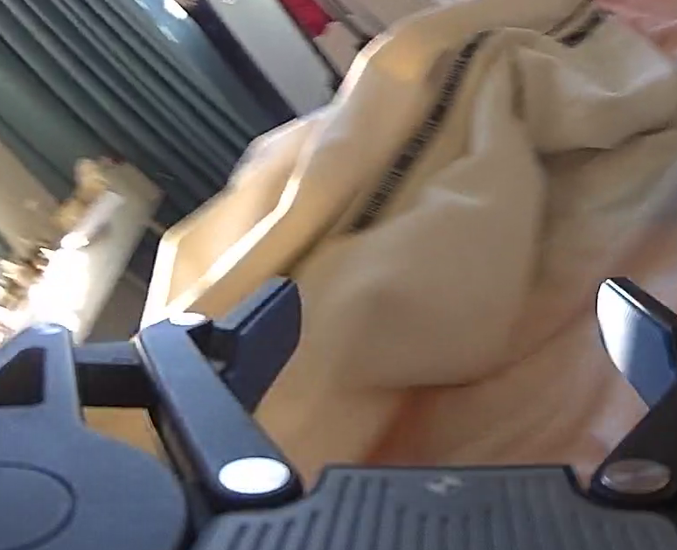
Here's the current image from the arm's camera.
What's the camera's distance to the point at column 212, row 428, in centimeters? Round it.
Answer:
7
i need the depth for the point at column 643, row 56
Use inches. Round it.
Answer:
16
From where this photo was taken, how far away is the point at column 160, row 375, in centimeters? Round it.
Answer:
8
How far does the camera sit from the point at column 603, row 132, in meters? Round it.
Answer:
0.39
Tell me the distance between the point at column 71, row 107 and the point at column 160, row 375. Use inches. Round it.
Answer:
84
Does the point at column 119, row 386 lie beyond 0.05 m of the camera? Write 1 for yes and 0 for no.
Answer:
1
